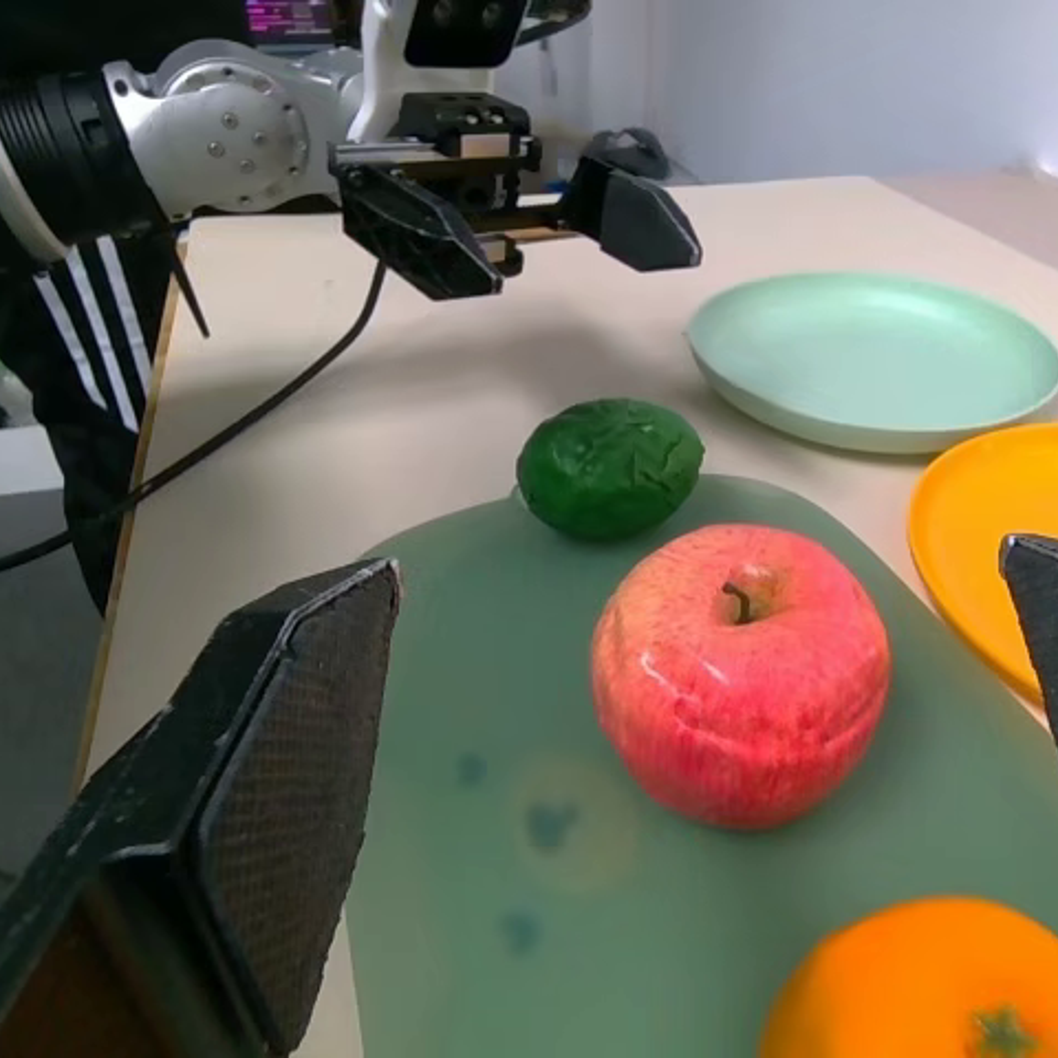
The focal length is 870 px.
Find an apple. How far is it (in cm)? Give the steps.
Position in the image: (743, 662)
Edge pixels: (659, 549), (824, 797)
Apparent span = √((824 − 659)² + (797 − 549)²) = 298 px
Actual span ≈ 7.5 cm
Depth = focal length × actual span ÷ apparent span = 870 × 7.5 ÷ 298 = 21.9 cm
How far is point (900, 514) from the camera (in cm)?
36.5
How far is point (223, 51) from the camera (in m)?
0.31
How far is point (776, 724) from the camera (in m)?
0.20
